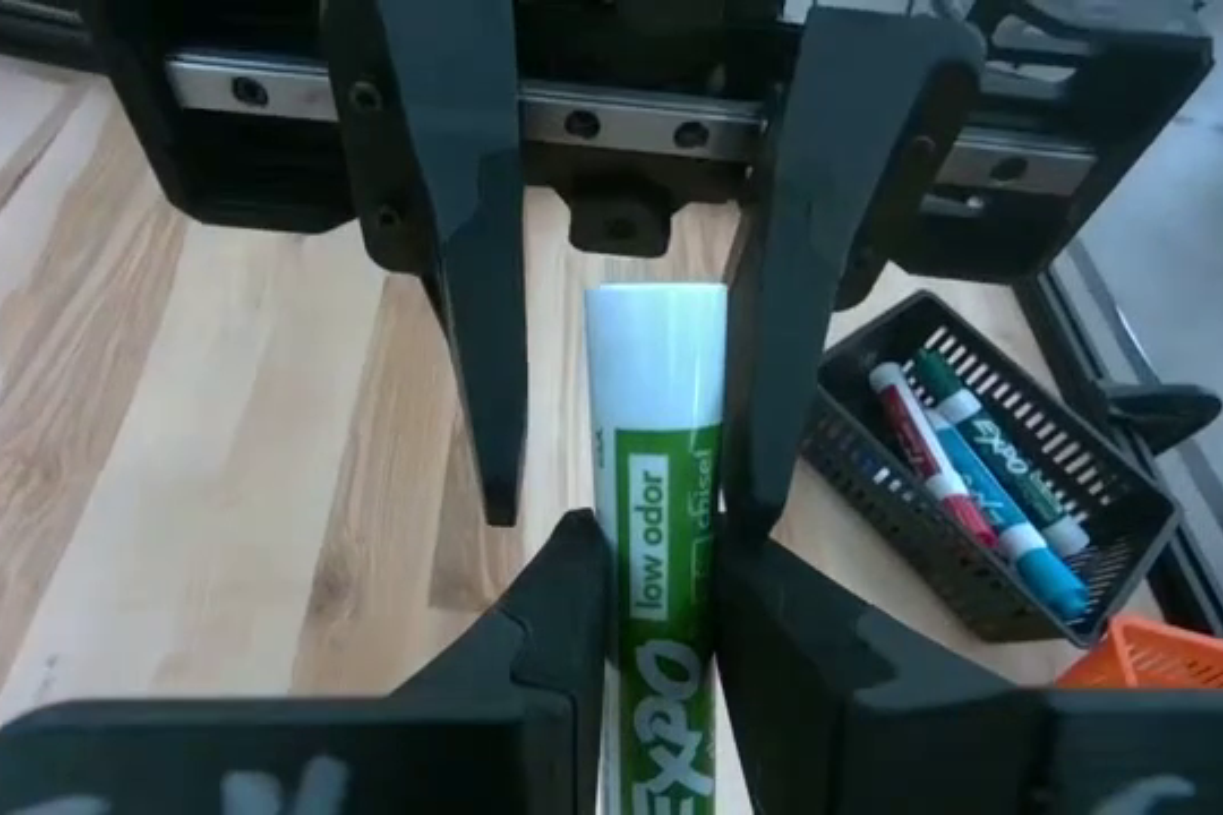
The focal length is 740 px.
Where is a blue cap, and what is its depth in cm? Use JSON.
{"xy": [1047, 576], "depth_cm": 30.1}
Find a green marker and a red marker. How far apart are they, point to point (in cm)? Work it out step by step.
Green marker: pixel (956, 404), depth: about 37.0 cm
Red marker: pixel (927, 456), depth: about 34.4 cm
Difference in the image plane: about 3.7 cm
Depth difference = 37.0 - 34.4 = 2.6 cm
Distance = sqrt(difference in the image plane^2 + depth difference^2) = sqrt(3.7^2 + 2.6^2) = 4.5 cm
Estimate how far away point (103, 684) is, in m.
0.242
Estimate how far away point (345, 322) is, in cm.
35.1
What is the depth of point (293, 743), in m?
0.036
